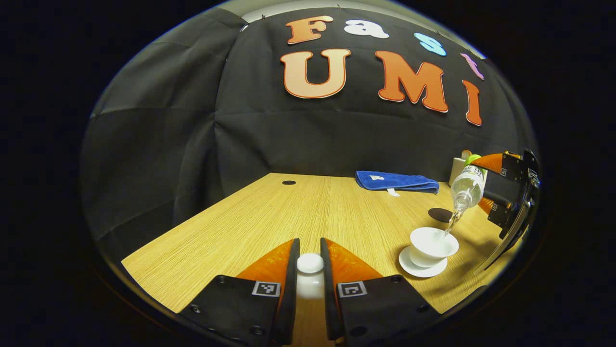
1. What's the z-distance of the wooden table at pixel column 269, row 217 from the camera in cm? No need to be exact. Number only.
35
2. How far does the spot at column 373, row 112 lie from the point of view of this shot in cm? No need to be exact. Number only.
56
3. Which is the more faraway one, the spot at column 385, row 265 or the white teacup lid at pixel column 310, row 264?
spot at column 385, row 265
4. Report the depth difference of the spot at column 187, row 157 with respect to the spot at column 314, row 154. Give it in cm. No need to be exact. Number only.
-22
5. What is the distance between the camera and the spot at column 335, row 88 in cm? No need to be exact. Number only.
55
